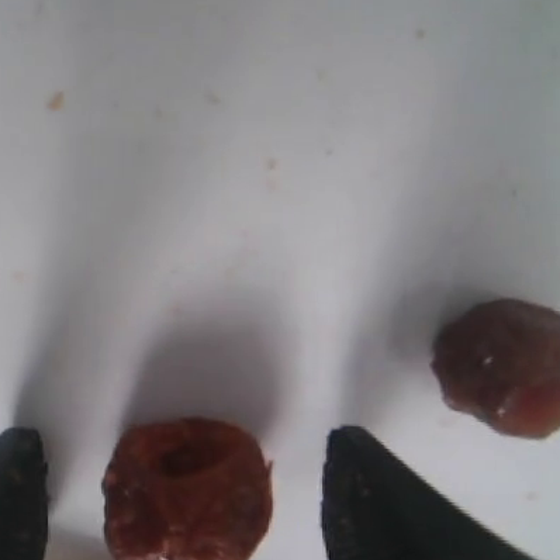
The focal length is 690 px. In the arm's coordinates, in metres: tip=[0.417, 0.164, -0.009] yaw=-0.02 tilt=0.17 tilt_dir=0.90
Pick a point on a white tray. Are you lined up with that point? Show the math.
White tray: at (283, 172)
Going straight down, the gripper lands at: (188, 480)
Error right in the image ≈ 0.016 m
Error up in the image ≈ 0.053 m
Image right, in the arm's axes = (cos(yaw), sin(yaw)) = (cos(-0.02), sin(-0.02)) = (1.000, -0.020)
Image up, in the arm's axes = (-sin(yaw), cos(yaw)) = (0.020, 1.000)
Move = error right × image right + error up × image up = 0.016 × (1.000, -0.020) + 0.053 × (0.020, 1.000) = (0.017, 0.053) m
New position = tip + move = (0.417, 0.164) + (0.017, 0.053) = (0.434, 0.217) m
Length of the move = √(0.017² + 0.053²) = 0.056 m
Lined up (within 0.02 m)? 0.056 ≥ 0.02, so no
